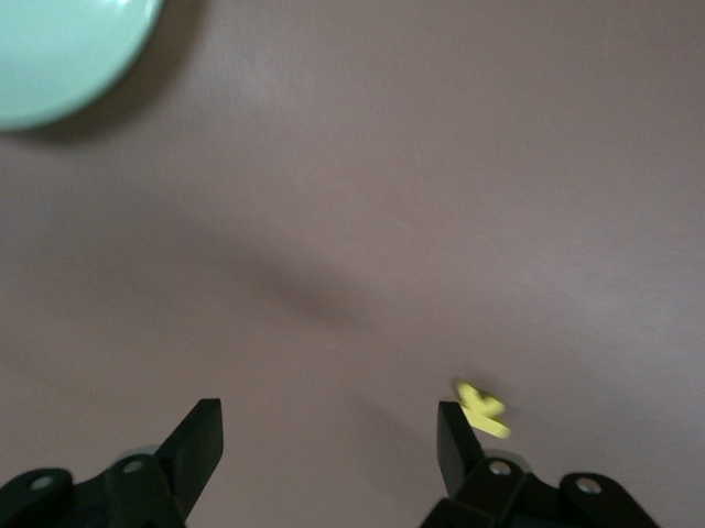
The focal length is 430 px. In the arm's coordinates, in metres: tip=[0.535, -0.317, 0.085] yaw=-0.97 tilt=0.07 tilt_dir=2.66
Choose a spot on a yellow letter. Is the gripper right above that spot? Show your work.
Yellow letter: at (483, 409)
Spot straight below the gripper: (348, 354)
Gap right in the image ≈ 0.079 m
Gap up in the image ≈ -0.030 m
Image right, in the arm's axes = (cos(yaw), sin(yaw)) = (cos(-0.97), sin(-0.97)) = (0.565, -0.825)
Image up, in the arm's axes = (-sin(yaw), cos(yaw)) = (0.825, 0.565)
Move = gap right · image right + gap up · image up = 0.079 · (0.565, -0.825) + (-0.030) · (0.825, 0.565) = (0.020, -0.082) m
New position = tip + move = (0.535, -0.317) + (0.020, -0.082) = (0.555, -0.399) m
Distance to move = √(0.020² + (-0.082)²) = 0.084 m
Lined up (within 0.02 m)? 0.084 ≥ 0.02, so no
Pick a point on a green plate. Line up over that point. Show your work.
Green plate: at (66, 55)
Spot straight below the gripper: (348, 354)
Gap right in the image ≈ -0.149 m
Gap up in the image ≈ 0.171 m
Image right, in the arm's axes = (cos(yaw), sin(yaw)) = (cos(-0.97), sin(-0.97)) = (0.565, -0.825)
Image up, in the arm's axes = (-sin(yaw), cos(yaw)) = (0.825, 0.565)
Move = gap right · image right + gap up · image up = -0.149 · (0.565, -0.825) + 0.171 · (0.825, 0.565) = (0.057, 0.220) m
New position = tip + move = (0.535, -0.317) + (0.057, 0.220) = (0.592, -0.097) m
Distance to move = √(0.057² + 0.220²) = 0.227 m
Lined up to begin with (within 0.02 m)? 0.227 ≥ 0.02, so no
